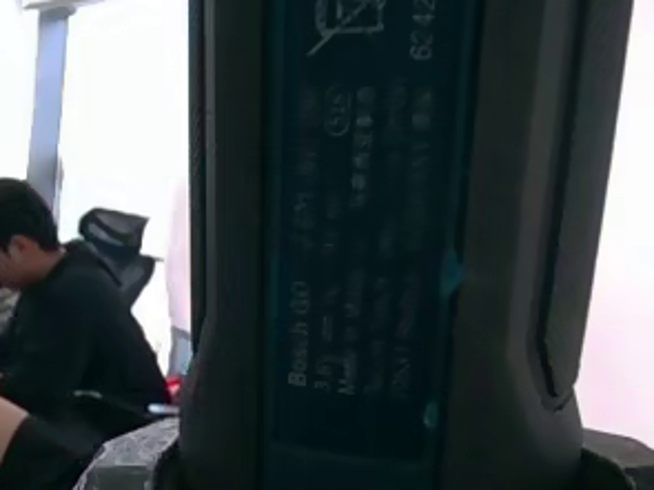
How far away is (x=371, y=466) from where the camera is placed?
0.226ft

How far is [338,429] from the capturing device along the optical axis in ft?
0.225

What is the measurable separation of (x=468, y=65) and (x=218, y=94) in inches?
0.74

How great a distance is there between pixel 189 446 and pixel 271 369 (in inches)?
0.57

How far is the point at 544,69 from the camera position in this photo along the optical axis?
64 millimetres

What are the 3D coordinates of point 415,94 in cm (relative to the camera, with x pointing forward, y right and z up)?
(6.3, 0.6, 1.1)

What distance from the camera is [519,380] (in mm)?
69

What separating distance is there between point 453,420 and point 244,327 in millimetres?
18

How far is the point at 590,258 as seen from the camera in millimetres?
70

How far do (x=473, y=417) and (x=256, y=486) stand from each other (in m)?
0.019

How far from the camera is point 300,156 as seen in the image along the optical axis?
65mm

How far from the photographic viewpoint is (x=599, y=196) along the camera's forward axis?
0.228 feet

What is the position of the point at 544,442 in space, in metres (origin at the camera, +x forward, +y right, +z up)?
(0.073, 0.018, -0.017)

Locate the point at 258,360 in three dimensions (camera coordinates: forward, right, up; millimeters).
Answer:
(69, -5, -9)

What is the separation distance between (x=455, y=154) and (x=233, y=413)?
1.09 inches

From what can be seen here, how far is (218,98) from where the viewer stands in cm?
6.8

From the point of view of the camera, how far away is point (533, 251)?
6.7 cm
